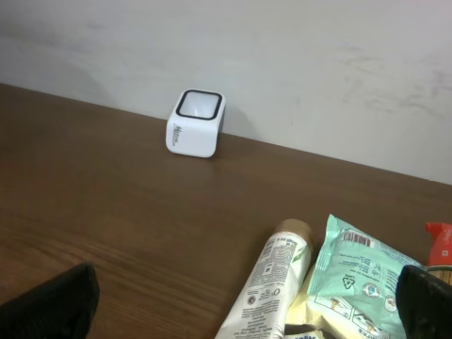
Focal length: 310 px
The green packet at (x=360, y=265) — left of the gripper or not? No
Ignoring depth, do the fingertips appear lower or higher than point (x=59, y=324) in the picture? The fingertips are higher in the picture.
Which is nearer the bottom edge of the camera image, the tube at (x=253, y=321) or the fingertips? The tube at (x=253, y=321) is closer to the bottom edge than the fingertips.
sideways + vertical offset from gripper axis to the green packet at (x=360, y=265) You'd move 9.4 cm to the right and 10.6 cm down.
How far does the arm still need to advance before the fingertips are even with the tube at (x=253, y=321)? Approx. 9.7 cm.
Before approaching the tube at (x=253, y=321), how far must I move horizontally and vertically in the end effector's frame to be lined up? The sideways and vertical offset from the gripper's axis to the tube at (x=253, y=321) is 0.6 cm to the right and 13.9 cm down.
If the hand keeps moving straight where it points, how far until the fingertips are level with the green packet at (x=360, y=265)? Around 12.5 cm to go.
